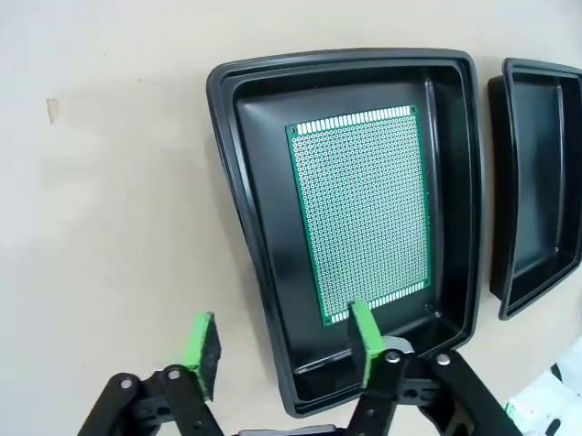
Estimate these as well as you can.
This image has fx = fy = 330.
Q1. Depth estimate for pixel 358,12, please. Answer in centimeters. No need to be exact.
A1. approx. 15 centimeters

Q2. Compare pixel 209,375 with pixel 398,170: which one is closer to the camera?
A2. pixel 209,375

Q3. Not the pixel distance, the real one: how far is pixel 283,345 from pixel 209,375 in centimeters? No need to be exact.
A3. approx. 5 centimeters

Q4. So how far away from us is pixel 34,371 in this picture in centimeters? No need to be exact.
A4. approx. 15 centimeters

